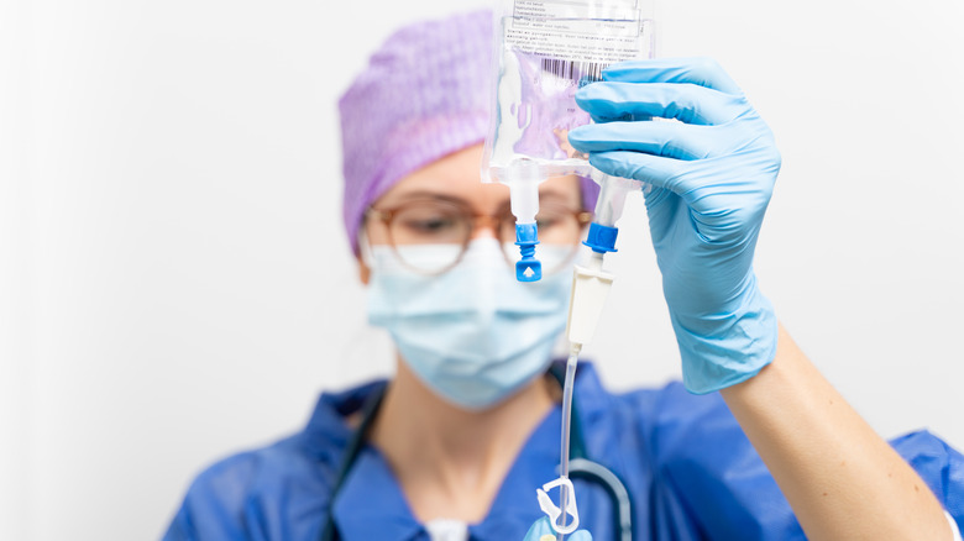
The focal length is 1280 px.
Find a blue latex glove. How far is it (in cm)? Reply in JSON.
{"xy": [695, 203], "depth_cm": 60.7}
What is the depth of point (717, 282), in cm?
62.9
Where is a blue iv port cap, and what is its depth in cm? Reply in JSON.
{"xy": [528, 253], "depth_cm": 61.2}
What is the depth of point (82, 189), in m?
0.917
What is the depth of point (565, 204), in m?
0.787
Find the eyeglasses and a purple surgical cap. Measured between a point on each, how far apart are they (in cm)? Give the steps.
Eyeglasses: at (466, 222), depth: about 77.8 cm
Purple surgical cap: at (415, 108), depth: about 80.1 cm
Gap in the image plane: about 7.9 cm
Depth gap = 80.1 - 77.8 = 2.3 cm
Total distance = sqrt(gap in the image plane^2 + depth gap^2) = sqrt(7.9^2 + 2.3^2) = 8.2 cm
